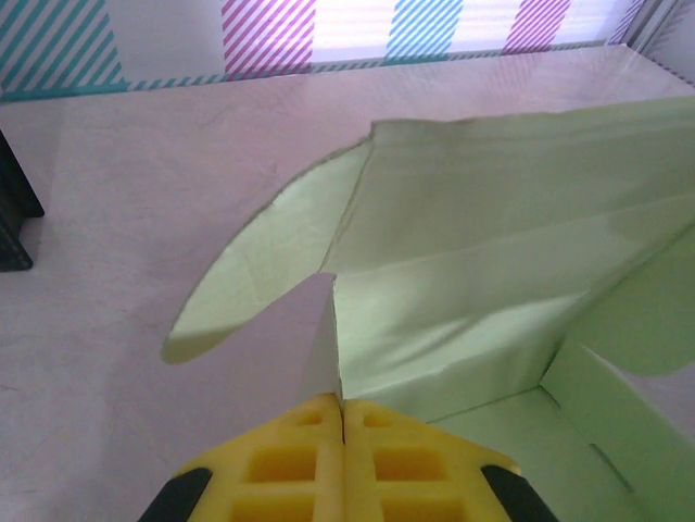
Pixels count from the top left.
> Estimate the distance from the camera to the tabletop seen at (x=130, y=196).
about 0.273 metres
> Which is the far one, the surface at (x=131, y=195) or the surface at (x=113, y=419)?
the surface at (x=131, y=195)
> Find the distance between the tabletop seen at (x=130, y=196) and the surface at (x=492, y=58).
about 0.435 metres
